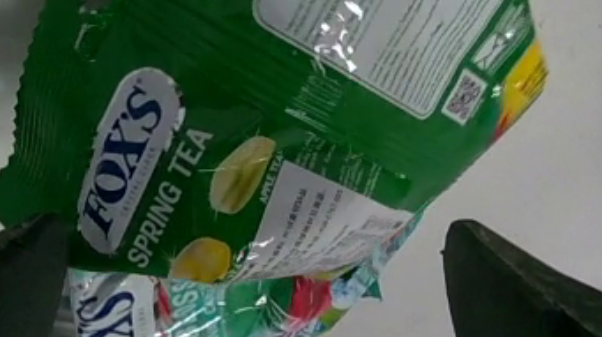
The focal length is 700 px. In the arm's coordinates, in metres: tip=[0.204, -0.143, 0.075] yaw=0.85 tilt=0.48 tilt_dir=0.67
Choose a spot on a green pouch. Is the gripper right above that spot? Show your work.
Green pouch: pixel (285, 44)
Spot straight below the gripper: (249, 222)
Offset right in the picture ~ 0.015 m
Offset up in the picture ~ 0.034 m
Picture right, in the arm's axes = (cos(yaw), sin(yaw)) = (cos(0.85), sin(0.85)) = (0.660, 0.751)
Picture up, in the arm's axes = (-sin(yaw), cos(yaw)) = (-0.751, 0.660)
Move = offset right * picture right + offset up * picture up = 0.015 * (0.660, 0.751) + 0.034 * (-0.751, 0.660) = (-0.016, 0.034) m
Goal = tip + move = (0.204, -0.143) + (-0.016, 0.034) = (0.188, -0.109) m
Distance to move = sqrt((-0.016)**2 + 0.034**2) = 0.038 m
Lined up (within 0.02 m)? 0.038 >= 0.02, so no
